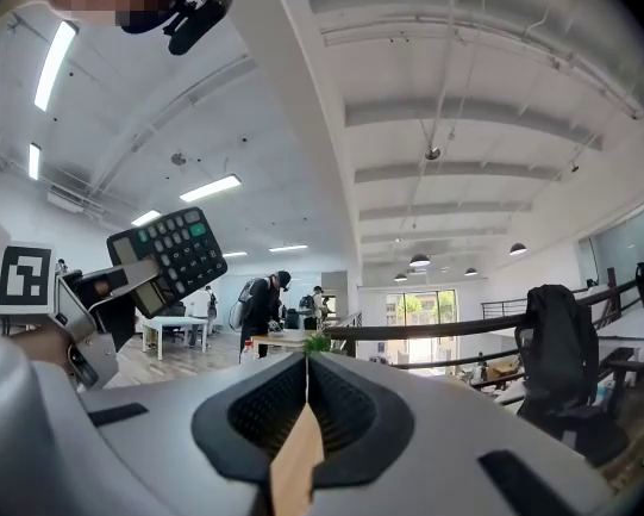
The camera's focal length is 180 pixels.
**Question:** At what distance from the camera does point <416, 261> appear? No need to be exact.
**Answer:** ~428 cm.

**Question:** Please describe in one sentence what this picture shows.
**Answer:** The picture shows a wide-angle view of a bright, white-ceilinged workspace with several people and tables in the background, seen from a gripper whose dark jaws are in the foreground, while a calculator is held up on the left.

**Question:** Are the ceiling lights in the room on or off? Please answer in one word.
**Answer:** On

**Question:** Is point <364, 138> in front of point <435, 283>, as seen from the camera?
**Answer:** Yes.

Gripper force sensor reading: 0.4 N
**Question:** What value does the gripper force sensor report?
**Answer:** The gripper force sensor reports 0.4 N.

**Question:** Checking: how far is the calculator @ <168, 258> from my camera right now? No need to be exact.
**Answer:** ~20 cm.

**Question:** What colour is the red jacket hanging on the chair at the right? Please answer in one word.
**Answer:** Black

